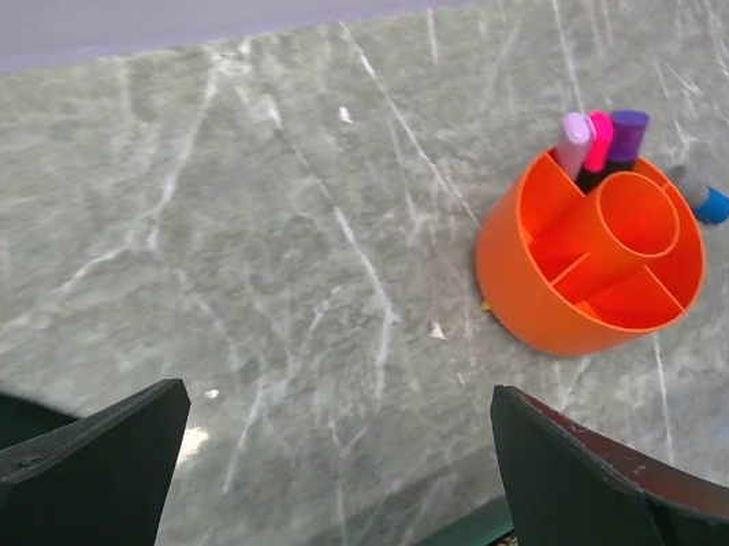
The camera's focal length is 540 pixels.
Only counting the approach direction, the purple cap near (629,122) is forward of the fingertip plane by 10 in.
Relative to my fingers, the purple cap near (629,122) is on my right.
